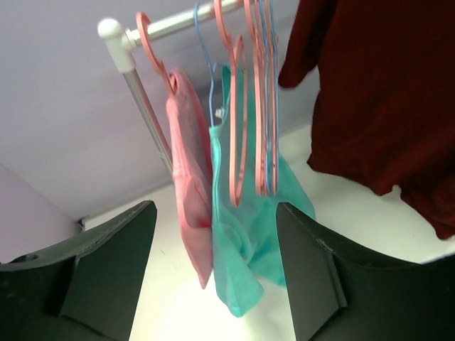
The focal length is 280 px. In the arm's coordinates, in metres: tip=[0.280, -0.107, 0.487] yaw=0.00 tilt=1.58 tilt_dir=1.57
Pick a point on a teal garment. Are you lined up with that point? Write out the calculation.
Teal garment: pixel (244, 239)
Going straight down, the gripper lands: below the picture
Gap right in the picture ≈ -0.021 m
Gap up in the picture ≈ 0.124 m
Picture right, in the arm's axes = (cos(yaw), sin(yaw)) = (cos(0.00), sin(0.00)) = (1.000, 0.000)
Picture up, in the arm's axes = (-sin(yaw), cos(yaw)) = (0.000, 1.000)
Move = gap right * picture right + gap up * picture up = -0.021 * (1.000, 0.000) + 0.124 * (0.000, 1.000) = (-0.021, 0.124) m
New position = tip + move = (0.280, -0.107) + (-0.021, 0.124) = (0.259, 0.017) m
Distance to move = sqrt((-0.021)^2 + 0.124^2) = 0.126 m
Lined up (within 0.02 m)? 0.126 >= 0.02, so no
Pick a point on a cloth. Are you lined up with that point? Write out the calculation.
Cloth: pixel (190, 138)
Going straight down, the gripper lands: below the picture
Gap right in the picture ≈ -0.072 m
Gap up in the picture ≈ 0.208 m
Picture right, in the arm's axes = (cos(yaw), sin(yaw)) = (cos(0.00), sin(0.00)) = (1.000, 0.000)
Picture up, in the arm's axes = (-sin(yaw), cos(yaw)) = (0.000, 1.000)
Move = gap right * picture right + gap up * picture up = -0.072 * (1.000, 0.000) + 0.208 * (0.000, 1.000) = (-0.072, 0.208) m
New position = tip + move = (0.280, -0.107) + (-0.072, 0.208) = (0.208, 0.101) m
Distance to move = sqrt((-0.072)^2 + 0.208^2) = 0.220 m
Lined up (within 0.02 m)? 0.220 >= 0.02, so no
